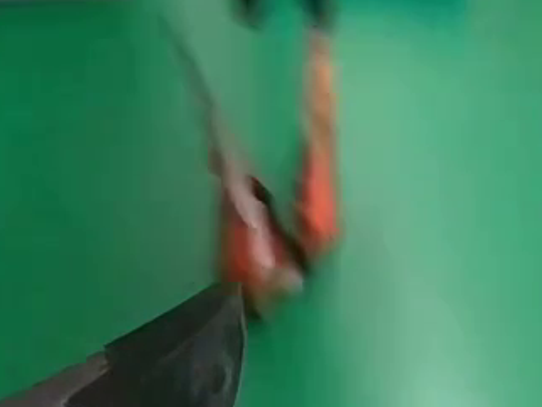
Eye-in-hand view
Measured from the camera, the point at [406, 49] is 14.2 inches away.
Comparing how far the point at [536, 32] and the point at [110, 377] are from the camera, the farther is the point at [536, 32].
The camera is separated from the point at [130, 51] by 14.9 inches.
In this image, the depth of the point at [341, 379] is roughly 9.3 inches.
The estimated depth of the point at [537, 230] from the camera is 10.6 inches.
